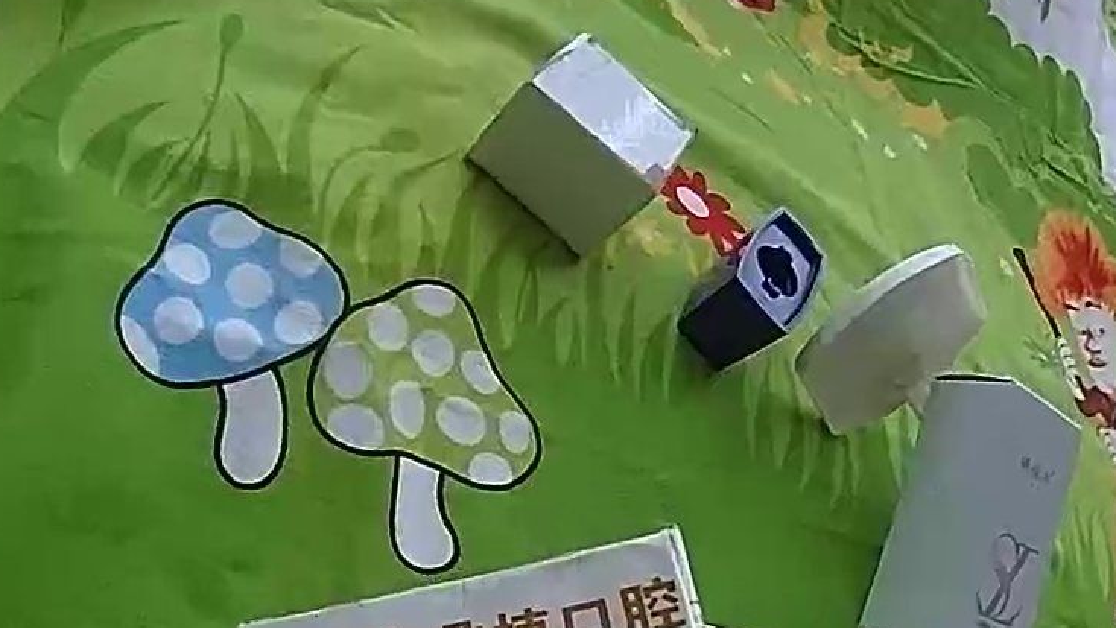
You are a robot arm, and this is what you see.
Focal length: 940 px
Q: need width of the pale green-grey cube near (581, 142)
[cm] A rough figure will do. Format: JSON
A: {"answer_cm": 4}
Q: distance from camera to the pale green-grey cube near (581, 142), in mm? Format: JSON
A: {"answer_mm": 230}
